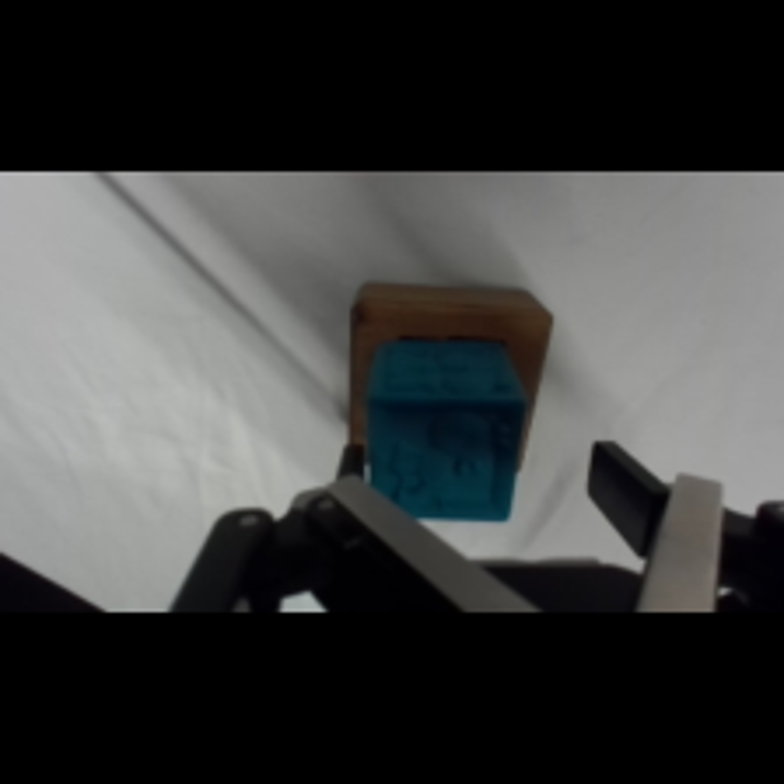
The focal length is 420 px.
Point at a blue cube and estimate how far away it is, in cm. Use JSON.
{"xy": [446, 418], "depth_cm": 13.9}
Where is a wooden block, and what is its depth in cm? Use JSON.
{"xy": [383, 313], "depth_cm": 18.0}
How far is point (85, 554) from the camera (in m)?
0.312
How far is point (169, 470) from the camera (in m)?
0.274
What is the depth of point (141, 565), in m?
0.315
